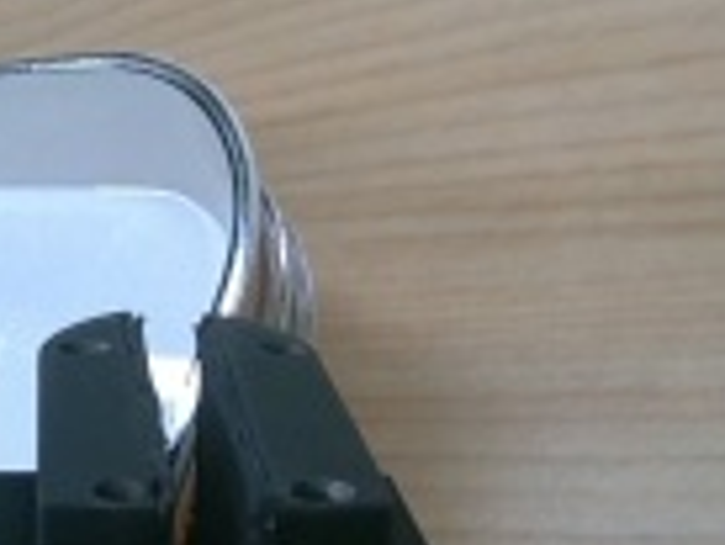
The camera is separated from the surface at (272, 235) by 12 centimeters.
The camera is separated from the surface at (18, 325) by 16 centimeters.
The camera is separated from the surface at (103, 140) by 16 centimeters.
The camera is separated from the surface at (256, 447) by 8 centimeters.
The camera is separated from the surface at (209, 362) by 9 centimeters.
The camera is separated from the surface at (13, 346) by 16 centimeters.
